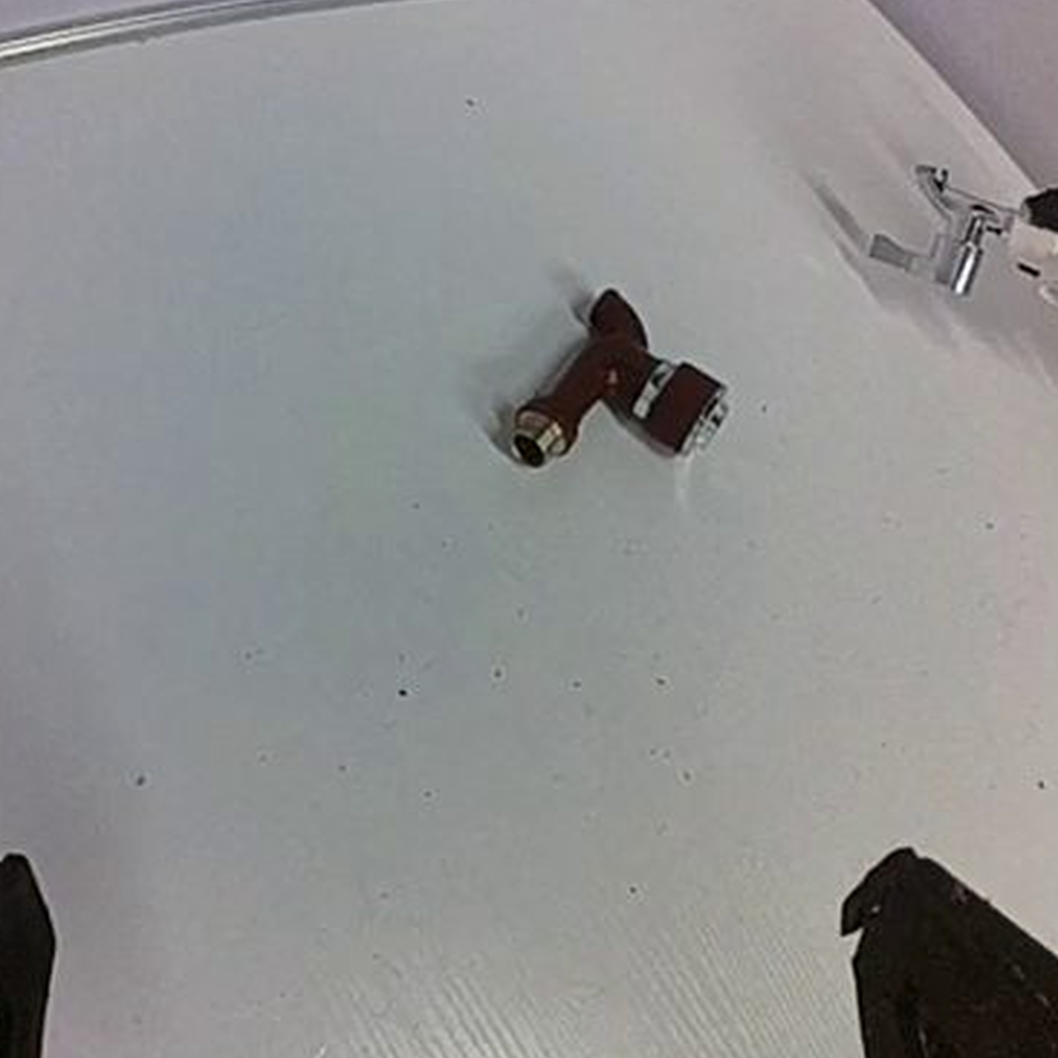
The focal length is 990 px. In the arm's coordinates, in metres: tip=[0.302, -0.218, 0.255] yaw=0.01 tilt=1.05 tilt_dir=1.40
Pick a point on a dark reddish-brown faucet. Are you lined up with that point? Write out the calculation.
Dark reddish-brown faucet: at (677, 400)
Spot straight below the gripper: (241, 965)
Offset right in the image ≈ 0.163 m
Offset up in the image ≈ 0.237 m
Image right, in the arm's axes = (cos(yaw), sin(yaw)) = (cos(0.01), sin(0.01)) = (1.000, 0.010)
Image up, in the arm's axes = (-sin(yaw), cos(yaw)) = (-0.010, 1.000)
Move = offset right · image right + offset up · image up = 0.163 · (1.000, 0.010) + 0.237 · (-0.010, 1.000) = (0.161, 0.239) m
Target = tip + move = (0.302, -0.218) + (0.161, 0.239) = (0.463, 0.021) m
Length of the move = √(0.161² + 0.239²) = 0.288 m
Lined up (within 0.02 m)? 0.288 ≥ 0.02, so no
